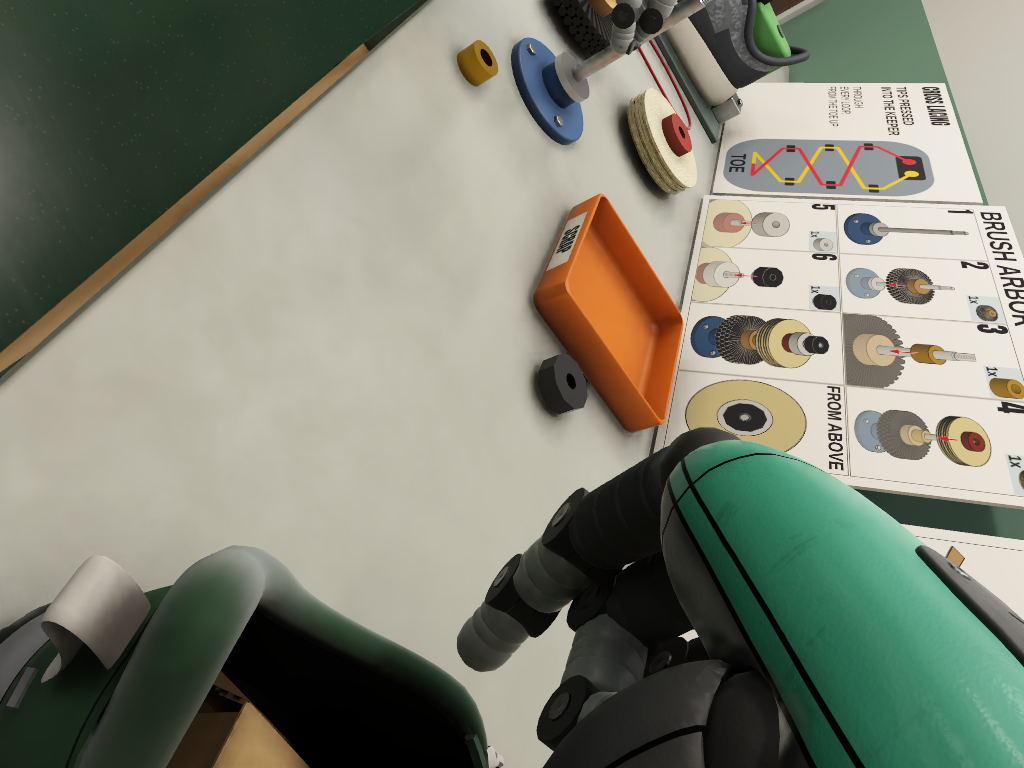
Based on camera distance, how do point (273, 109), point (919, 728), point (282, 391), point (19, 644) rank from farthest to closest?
point (273, 109) > point (282, 391) > point (19, 644) > point (919, 728)

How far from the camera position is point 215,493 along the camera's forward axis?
31.5 cm

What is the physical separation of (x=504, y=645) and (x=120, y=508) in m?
0.162

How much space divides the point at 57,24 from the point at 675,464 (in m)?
1.524

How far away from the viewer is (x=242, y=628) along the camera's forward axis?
0.535 ft

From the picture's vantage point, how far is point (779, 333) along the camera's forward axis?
711mm

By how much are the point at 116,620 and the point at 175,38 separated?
1601 mm

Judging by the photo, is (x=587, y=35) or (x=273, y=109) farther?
(x=273, y=109)

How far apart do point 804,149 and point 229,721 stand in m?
0.972

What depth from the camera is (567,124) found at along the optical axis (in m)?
0.663

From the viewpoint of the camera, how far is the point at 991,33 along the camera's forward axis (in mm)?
1255

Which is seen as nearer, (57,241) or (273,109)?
(57,241)

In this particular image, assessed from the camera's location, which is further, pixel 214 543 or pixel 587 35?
pixel 587 35

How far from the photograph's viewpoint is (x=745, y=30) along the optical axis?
3.086ft

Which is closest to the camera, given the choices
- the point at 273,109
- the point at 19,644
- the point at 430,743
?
the point at 19,644

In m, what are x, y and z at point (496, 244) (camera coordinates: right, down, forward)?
(-0.010, -0.091, 0.536)

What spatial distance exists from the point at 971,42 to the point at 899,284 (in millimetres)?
771

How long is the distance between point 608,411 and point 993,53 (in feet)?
3.347

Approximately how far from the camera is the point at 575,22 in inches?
28.23

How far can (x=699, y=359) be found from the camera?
695 mm

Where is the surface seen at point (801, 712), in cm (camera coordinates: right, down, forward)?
(3.0, 3.4, 8.5)

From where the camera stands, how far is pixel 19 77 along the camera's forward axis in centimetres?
124.0

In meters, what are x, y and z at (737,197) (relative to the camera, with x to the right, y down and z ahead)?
(0.248, -0.205, 0.902)
